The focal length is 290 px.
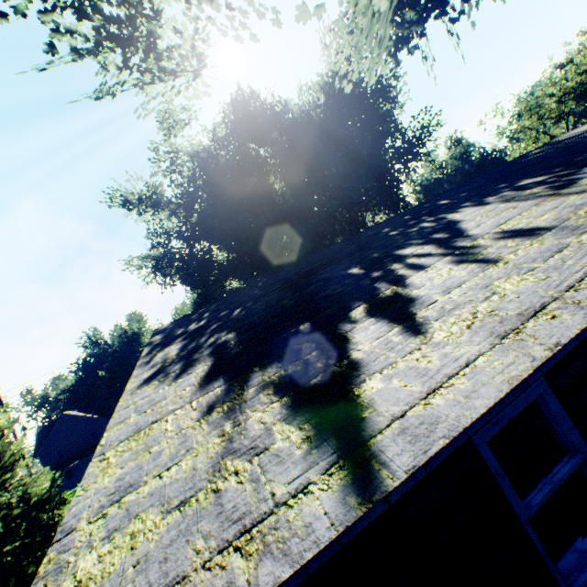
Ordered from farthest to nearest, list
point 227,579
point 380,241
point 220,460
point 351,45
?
point 351,45 → point 380,241 → point 220,460 → point 227,579

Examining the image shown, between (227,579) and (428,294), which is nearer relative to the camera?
(227,579)

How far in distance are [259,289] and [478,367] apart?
17.5ft

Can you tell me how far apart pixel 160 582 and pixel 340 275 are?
3.89 meters

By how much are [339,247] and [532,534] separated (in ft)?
20.1

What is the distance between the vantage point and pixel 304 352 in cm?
242

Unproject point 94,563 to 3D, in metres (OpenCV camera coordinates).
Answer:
(-0.86, 1.16, 1.27)

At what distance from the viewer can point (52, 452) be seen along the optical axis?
158 feet

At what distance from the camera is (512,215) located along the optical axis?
148 inches

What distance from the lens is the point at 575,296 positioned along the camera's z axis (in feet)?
5.43

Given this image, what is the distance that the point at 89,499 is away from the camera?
172cm

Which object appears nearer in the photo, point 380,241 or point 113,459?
point 113,459

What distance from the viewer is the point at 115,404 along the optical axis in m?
54.4

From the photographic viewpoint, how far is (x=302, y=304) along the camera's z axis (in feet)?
12.7

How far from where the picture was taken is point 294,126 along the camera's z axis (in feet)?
62.8

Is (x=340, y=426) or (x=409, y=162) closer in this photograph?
(x=340, y=426)

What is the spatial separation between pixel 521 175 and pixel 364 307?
6.42 m

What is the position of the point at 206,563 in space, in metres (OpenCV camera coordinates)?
(-0.31, 0.98, 1.06)

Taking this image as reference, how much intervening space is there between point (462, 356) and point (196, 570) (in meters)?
1.50

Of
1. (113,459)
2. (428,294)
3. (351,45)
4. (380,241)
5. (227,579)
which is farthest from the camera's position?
(351,45)

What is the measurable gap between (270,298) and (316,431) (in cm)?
367

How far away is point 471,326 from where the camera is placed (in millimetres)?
1799

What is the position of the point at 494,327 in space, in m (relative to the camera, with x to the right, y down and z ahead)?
(1.16, 0.20, 1.69)
